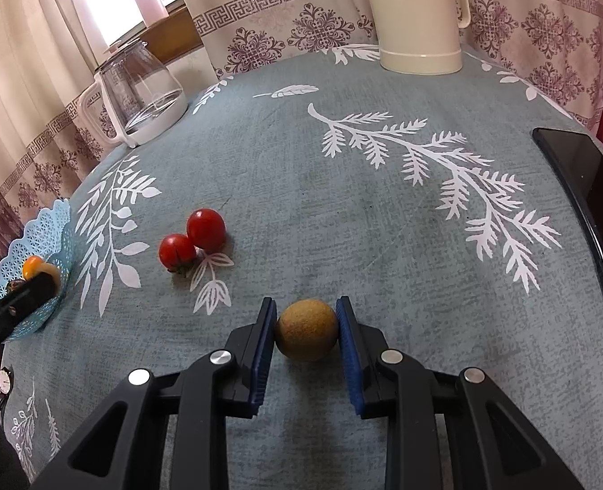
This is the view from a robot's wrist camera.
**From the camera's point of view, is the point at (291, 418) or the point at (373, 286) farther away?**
the point at (373, 286)

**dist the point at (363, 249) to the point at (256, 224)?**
approx. 7.9 cm

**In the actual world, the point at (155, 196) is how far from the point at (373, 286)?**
approx. 24.8 cm

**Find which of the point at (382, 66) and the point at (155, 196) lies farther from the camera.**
the point at (382, 66)

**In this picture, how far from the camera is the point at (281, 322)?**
approx. 11.2 cm

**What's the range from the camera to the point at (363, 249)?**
approx. 15.1 cm

